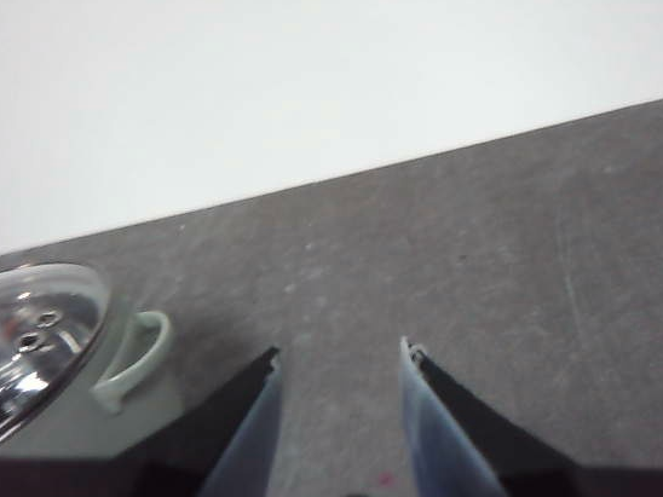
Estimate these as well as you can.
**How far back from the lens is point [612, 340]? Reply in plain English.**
It's roughly 40.3 centimetres from the lens.

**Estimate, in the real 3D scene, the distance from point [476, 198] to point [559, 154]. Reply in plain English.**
roughly 13.8 centimetres

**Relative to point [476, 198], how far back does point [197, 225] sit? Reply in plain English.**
It's 14.7 centimetres deeper.

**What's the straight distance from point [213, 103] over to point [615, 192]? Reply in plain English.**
Roughly 51.4 centimetres in a straight line.

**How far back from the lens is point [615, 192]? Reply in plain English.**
Approximately 57.0 centimetres.

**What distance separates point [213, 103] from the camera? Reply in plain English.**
75.3 centimetres.

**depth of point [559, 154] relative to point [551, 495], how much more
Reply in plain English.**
It's 62.2 centimetres deeper.

